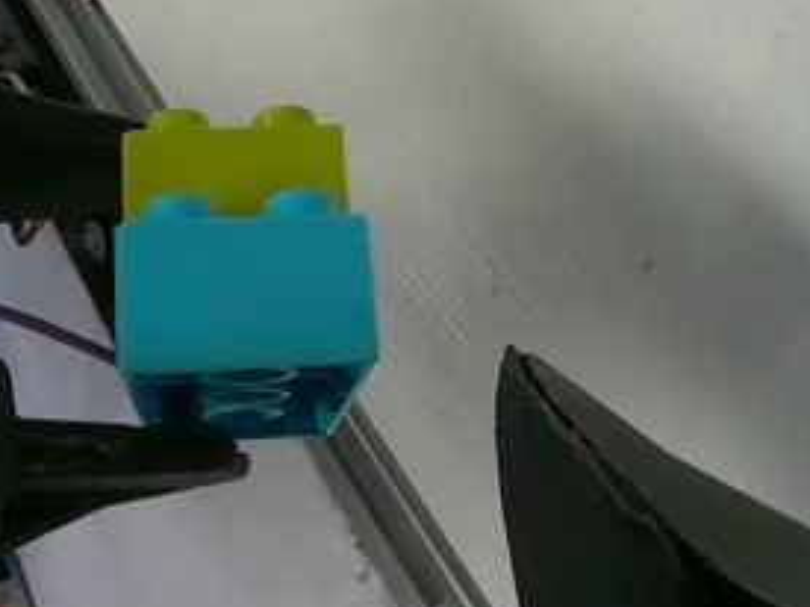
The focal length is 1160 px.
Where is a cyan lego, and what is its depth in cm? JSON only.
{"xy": [248, 313], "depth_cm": 14.1}
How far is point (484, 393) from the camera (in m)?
0.328
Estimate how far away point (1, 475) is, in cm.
14.2
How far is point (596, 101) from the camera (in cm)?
26.7
